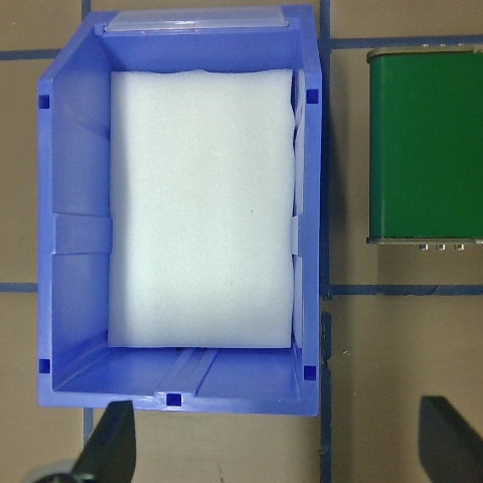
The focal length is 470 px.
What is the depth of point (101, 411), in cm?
47.1
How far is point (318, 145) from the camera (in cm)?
31.7
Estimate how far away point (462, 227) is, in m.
0.370
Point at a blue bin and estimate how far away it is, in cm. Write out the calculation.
Location: (81, 371)
Endpoints: (179, 29), (179, 410)
Span in the image = 410 - 29 = 381 px
Actual span ≈ 30.4 cm
Distance from the camera = focal length × actual span / span in the image = 470 × 30.4 / 381 = 37.5 cm
